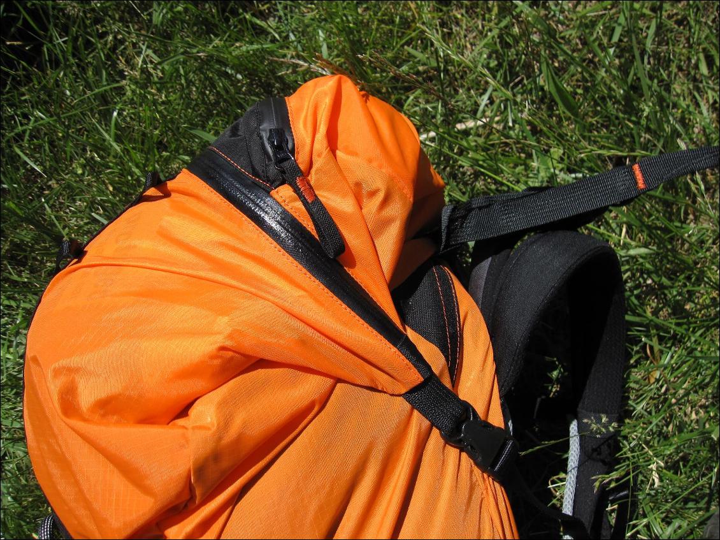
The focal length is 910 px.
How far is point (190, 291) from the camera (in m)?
0.597
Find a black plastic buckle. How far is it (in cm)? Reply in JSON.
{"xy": [485, 444], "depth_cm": 62.6}
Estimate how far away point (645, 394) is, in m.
0.824
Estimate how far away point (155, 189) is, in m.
0.669
